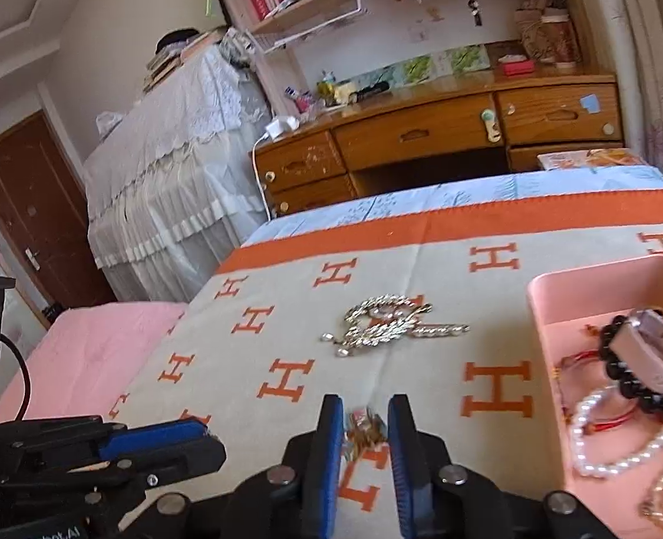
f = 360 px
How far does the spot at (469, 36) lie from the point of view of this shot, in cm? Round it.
112
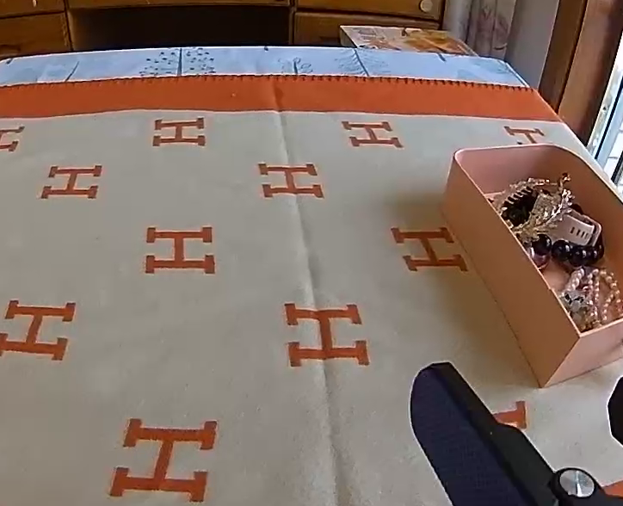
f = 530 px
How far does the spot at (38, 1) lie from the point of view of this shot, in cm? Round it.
95
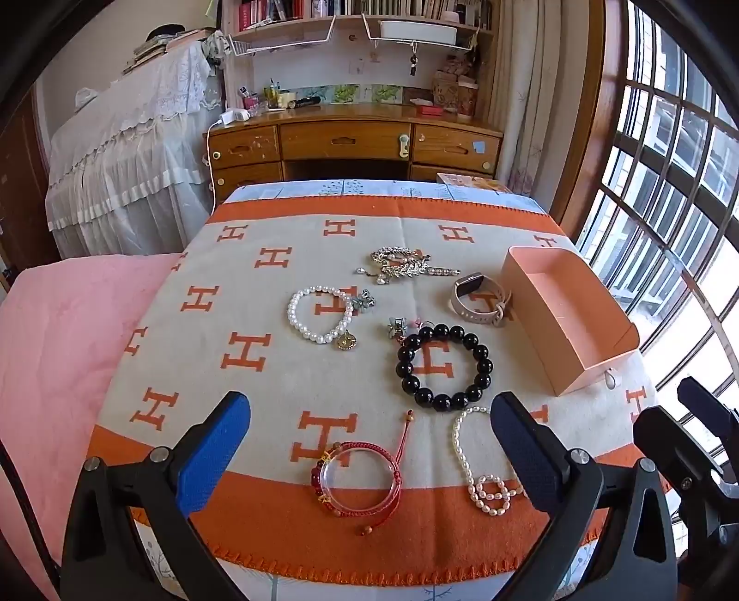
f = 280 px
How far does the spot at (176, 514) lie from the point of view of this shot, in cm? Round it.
4
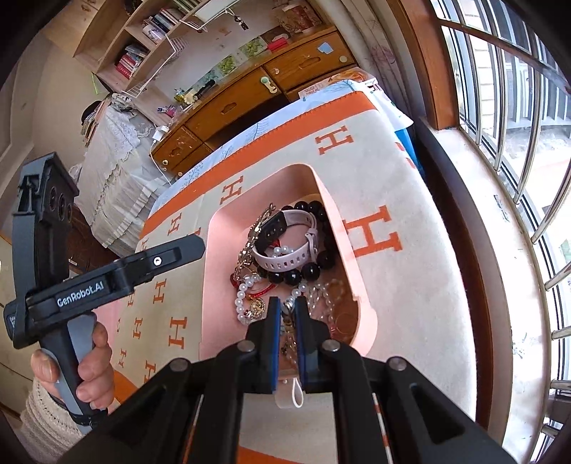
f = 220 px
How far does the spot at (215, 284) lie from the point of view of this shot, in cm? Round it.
20
